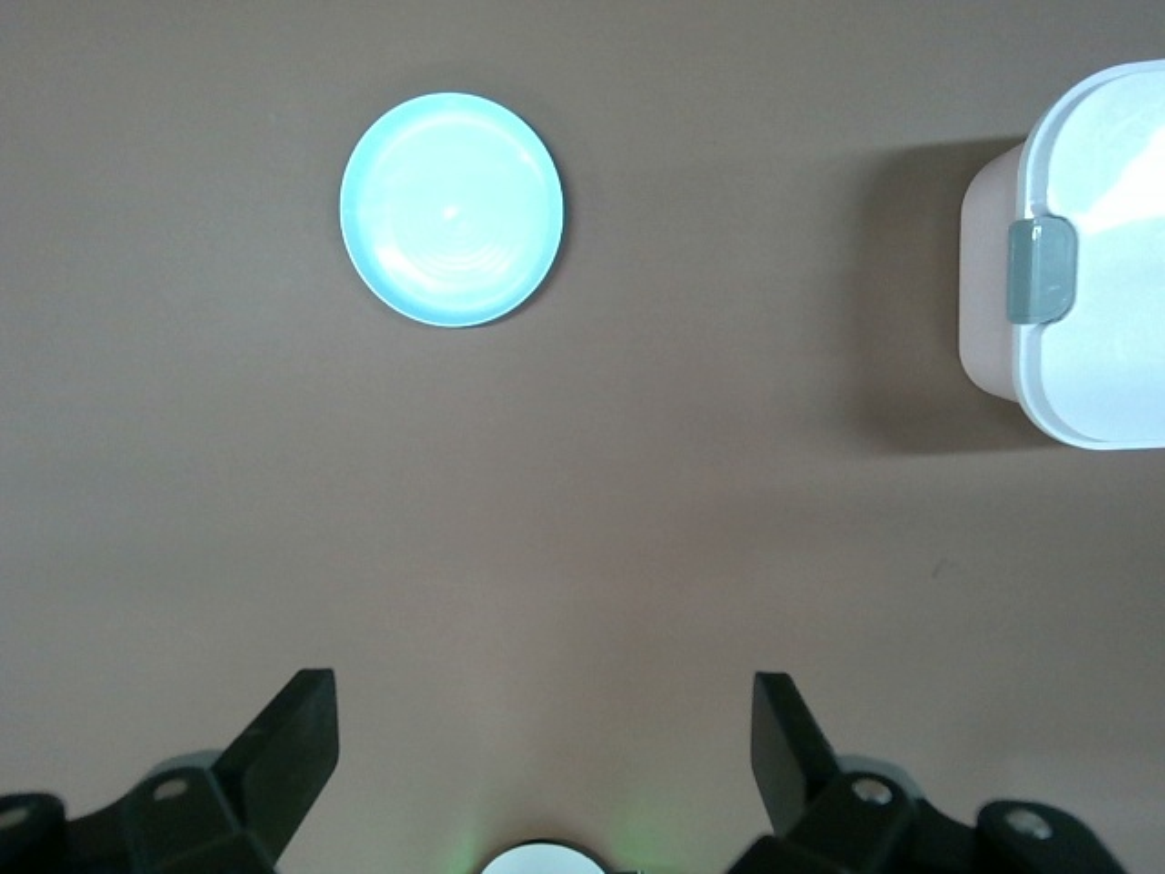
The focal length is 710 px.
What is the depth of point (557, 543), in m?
0.64
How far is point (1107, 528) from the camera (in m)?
0.62
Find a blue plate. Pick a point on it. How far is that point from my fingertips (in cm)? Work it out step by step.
Where the fingertips would meet: at (544, 711), depth: about 16.4 cm
Blue plate: at (450, 192), depth: about 58.5 cm
Forward = object depth - fingertip depth = 58.5 - 16.4 = 42.1 cm
Right of the fingertips: about -10.4 cm
Down from the fingertips: about -27.2 cm
Straight-line distance = sqrt(forward^2 + right^2 + down^2) = sqrt(42.1^2 + (-10.4)^2 + (-27.2)^2) = 51.2 cm
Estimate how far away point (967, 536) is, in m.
0.63
